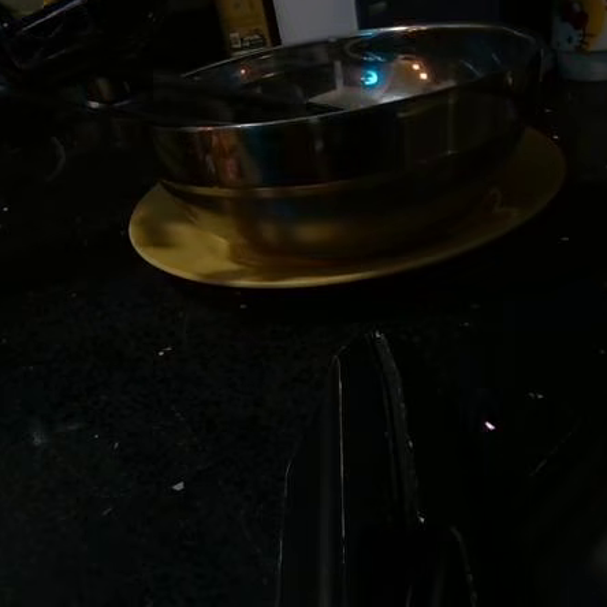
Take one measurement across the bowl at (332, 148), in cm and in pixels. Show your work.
True size ≈ 13.8 cm
Opposite edges: (161, 180), (524, 114)
Size in pixels = √((524 - 161)² + (180 - 114)²) = 369 px
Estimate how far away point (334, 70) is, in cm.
28.5
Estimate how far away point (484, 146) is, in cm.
19.3
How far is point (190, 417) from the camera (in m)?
0.164
